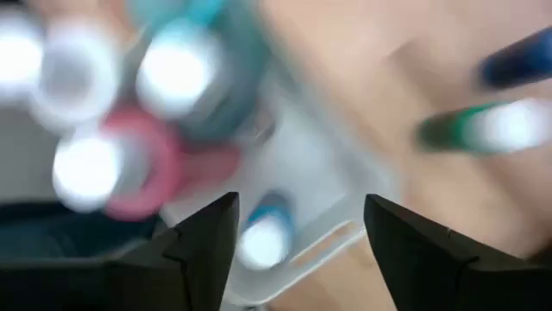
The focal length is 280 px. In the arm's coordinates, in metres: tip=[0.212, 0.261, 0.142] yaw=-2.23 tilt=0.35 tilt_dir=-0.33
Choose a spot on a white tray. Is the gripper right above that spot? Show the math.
White tray: pixel (311, 162)
Going straight down, the gripper lands at: (307, 172)
Error right in the image ≈ 0.003 m
Error up in the image ≈ 0.009 m
Image right, in the arm's axes = (cos(yaw), sin(yaw)) = (cos(-2.23), sin(-2.23)) = (-0.612, -0.790)
Image up, in the arm's axes = (-sin(yaw), cos(yaw)) = (0.790, -0.612)
Move = error right × image right + error up × image up = 0.003 × (-0.612, -0.790) + 0.009 × (0.790, -0.612) = (0.005, -0.008) m
Goal = tip + move = (0.212, 0.261) + (0.005, -0.008) = (0.217, 0.253) m
Distance to move = √(0.005² + (-0.008)²) = 0.009 m
Lined up (within 0.02 m)? 0.009 < 0.02, so yes
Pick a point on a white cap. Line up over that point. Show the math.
White cap: pixel (73, 94)
Going straight down, the gripper lands at: (307, 172)
Error right in the image ≈ -0.104 m
Error up in the image ≈ 0.046 m
Image right, in the arm's axes = (cos(yaw), sin(yaw)) = (cos(-2.23), sin(-2.23)) = (-0.612, -0.790)
Image up, in the arm's axes = (-sin(yaw), cos(yaw)) = (0.790, -0.612)
Move = error right × image right + error up × image up = -0.104 × (-0.612, -0.790) + 0.046 × (0.790, -0.612) = (0.100, 0.054) m
Goal = tip + move = (0.212, 0.261) + (0.100, 0.054) = (0.312, 0.315) m
Distance to move = √(0.100² + 0.054²) = 0.114 m
Lined up before the move (within 0.02 m)? 0.114 ≥ 0.02, so no
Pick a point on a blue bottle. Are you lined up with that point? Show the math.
Blue bottle: pixel (518, 66)
Going straight down, the gripper lands at: (307, 172)
Error right in the image ≈ 0.152 m
Error up in the image ≈ 0.081 m
Image right, in the arm's axes = (cos(yaw), sin(yaw)) = (cos(-2.23), sin(-2.23)) = (-0.612, -0.790)
Image up, in the arm's axes = (-sin(yaw), cos(yaw)) = (0.790, -0.612)
Move = error right × image right + error up × image up = 0.152 × (-0.612, -0.790) + 0.081 × (0.790, -0.612) = (-0.029, -0.170) m
Goal = tip + move = (0.212, 0.261) + (-0.029, -0.170) = (0.183, 0.091) m
Distance to move = √((-0.029)² + (-0.170)²) = 0.172 m
Lined up (within 0.02 m)? 0.172 ≥ 0.02, so no
